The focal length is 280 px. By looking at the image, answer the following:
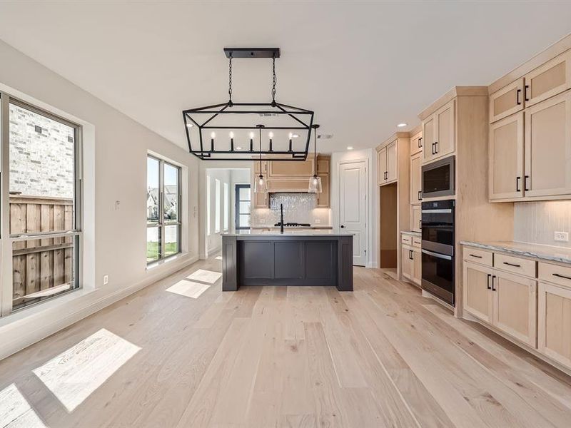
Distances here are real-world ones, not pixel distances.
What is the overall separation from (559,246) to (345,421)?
2637 millimetres

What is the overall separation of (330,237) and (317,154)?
9.62ft

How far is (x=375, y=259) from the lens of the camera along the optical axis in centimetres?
605

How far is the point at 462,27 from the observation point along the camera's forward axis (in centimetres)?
212

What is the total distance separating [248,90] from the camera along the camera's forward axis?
3236 mm

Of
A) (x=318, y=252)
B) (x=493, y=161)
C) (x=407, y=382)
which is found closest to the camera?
(x=407, y=382)

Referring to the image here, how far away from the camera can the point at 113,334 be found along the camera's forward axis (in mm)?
2836

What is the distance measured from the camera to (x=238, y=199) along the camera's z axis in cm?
1036

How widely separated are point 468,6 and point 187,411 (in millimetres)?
3238

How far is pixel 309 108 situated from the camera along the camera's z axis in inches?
150

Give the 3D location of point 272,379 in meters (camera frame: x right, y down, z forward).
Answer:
(-0.10, 1.22, 2.06)

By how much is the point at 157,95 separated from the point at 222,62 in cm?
125

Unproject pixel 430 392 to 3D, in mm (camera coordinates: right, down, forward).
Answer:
(987, 1214, 1888)

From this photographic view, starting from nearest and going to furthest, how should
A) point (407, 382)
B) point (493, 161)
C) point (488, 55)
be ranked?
point (407, 382) < point (488, 55) < point (493, 161)

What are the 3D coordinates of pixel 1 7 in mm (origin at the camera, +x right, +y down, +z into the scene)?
(-1991, -1450, 1976)

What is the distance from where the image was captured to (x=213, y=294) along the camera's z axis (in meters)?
4.21

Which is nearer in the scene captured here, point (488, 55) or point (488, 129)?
point (488, 55)

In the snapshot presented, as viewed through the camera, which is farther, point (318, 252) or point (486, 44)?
point (318, 252)

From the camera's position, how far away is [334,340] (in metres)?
2.68

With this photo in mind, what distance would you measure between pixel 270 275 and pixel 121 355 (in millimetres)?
2483

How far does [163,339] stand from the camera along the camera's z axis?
2.73 meters

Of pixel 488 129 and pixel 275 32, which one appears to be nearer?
pixel 275 32

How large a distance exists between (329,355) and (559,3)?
3.06 meters
